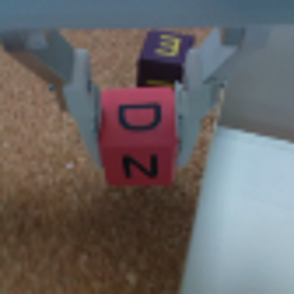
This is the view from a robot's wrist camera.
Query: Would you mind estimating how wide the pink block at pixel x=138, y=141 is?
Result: 3.2 cm.
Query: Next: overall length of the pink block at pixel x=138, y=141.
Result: 5.1 cm.
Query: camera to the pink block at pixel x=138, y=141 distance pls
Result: 17.0 cm.
